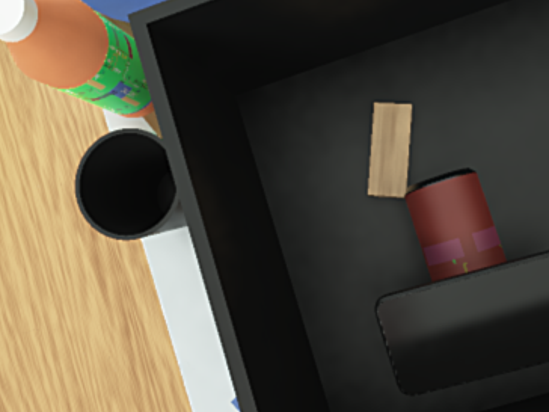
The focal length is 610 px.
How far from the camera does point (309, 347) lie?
1.514 feet

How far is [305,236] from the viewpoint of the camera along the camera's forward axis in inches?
18.54

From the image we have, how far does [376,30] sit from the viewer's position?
43.1 centimetres

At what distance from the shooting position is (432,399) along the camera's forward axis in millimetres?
444

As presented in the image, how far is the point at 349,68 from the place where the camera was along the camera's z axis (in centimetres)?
47.0

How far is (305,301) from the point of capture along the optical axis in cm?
46.8
